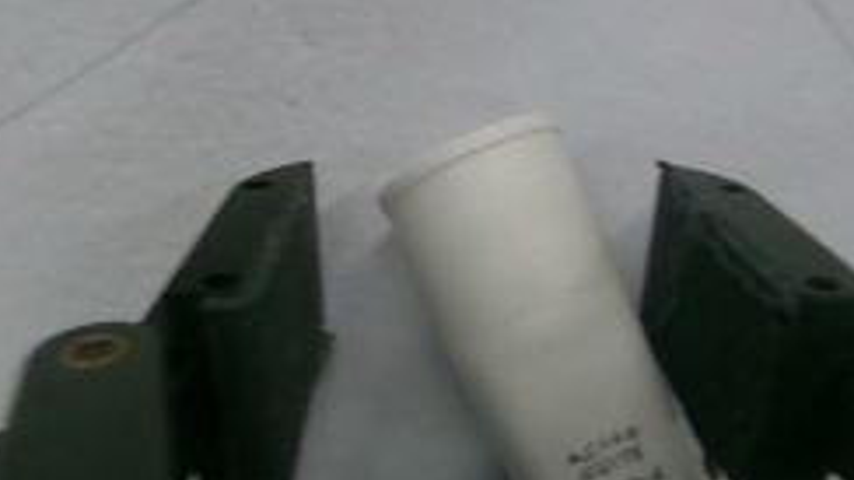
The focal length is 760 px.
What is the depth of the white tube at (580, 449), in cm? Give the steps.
True size ≈ 2.0 cm
Endpoints: (514, 479), (674, 408)
Size in the image = √((674 - 514)² + (479 - 408)²) = 175 px
Distance from the camera = focal length · true size / size in the image = 760 · 2.0 / 175 = 8.7 cm
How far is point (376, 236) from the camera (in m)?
0.11
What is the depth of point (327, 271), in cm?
10.6
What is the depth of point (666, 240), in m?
0.09
